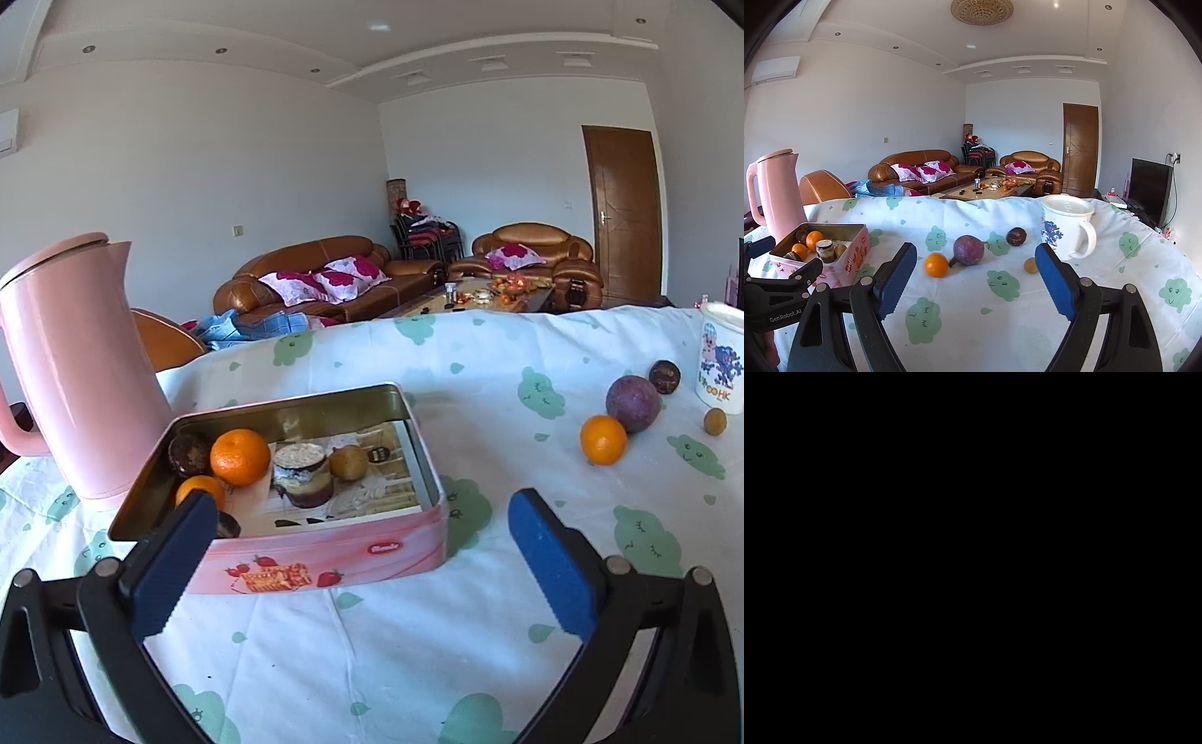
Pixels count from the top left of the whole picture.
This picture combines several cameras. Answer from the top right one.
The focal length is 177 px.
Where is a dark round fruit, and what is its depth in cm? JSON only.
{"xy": [1016, 236], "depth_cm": 32.3}
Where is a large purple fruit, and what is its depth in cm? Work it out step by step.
Location: (969, 250)
Edge pixels: (953, 250), (984, 250)
Apparent size = 984 - 953 = 31 px
Physical size: about 4.8 cm
Depth = focal length * physical size / apparent size = 177 * 4.8 / 31 = 27.4 cm
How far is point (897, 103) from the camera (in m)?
2.671
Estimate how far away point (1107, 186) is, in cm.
278.3
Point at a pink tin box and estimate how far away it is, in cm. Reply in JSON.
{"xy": [854, 252], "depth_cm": 22.9}
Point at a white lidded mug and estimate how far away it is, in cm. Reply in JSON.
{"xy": [1067, 226], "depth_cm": 24.6}
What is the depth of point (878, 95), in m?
2.274
